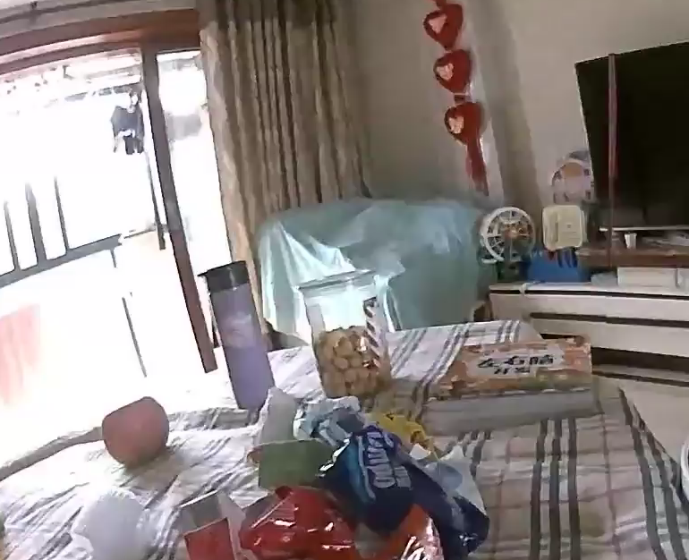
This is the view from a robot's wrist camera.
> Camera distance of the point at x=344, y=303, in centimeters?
66.6
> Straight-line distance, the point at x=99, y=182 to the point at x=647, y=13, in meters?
3.021
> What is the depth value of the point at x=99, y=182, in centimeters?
319.4
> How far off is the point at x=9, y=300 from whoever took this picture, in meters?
2.951
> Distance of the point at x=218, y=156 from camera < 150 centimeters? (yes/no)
no
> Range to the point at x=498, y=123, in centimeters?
243.9
